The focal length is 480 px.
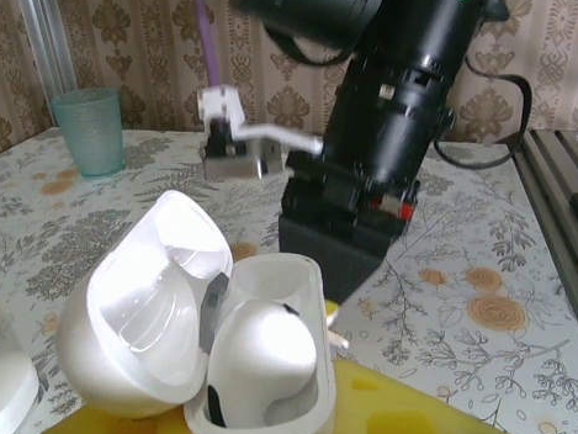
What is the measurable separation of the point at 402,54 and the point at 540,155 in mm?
432

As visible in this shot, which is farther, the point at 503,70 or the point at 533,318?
the point at 503,70

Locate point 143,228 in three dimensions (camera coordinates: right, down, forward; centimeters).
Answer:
(-2.5, 0.2, 8.3)

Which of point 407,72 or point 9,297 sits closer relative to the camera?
point 407,72

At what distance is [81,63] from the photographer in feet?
2.575

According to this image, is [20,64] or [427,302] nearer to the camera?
[427,302]

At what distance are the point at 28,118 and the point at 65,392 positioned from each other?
61.1cm

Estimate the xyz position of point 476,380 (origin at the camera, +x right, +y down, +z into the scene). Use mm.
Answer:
(114, 99, 298)

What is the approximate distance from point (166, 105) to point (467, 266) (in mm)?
567

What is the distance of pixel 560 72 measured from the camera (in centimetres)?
63.1

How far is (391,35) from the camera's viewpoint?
23.7cm

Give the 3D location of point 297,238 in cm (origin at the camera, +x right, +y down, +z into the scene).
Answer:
(0.4, 1.1, 25.7)

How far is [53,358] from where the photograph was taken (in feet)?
1.058

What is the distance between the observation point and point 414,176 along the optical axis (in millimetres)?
258

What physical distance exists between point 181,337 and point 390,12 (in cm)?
21.4

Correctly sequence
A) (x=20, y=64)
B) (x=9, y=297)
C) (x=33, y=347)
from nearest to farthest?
1. (x=33, y=347)
2. (x=9, y=297)
3. (x=20, y=64)

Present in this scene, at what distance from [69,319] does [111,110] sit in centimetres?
56.1

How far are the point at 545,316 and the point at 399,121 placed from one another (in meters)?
0.201

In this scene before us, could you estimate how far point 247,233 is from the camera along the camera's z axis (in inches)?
18.12

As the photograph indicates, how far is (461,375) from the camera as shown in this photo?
302mm

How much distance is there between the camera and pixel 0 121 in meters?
0.706

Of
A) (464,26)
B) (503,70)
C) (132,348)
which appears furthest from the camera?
(503,70)

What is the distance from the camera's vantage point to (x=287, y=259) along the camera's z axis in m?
0.100
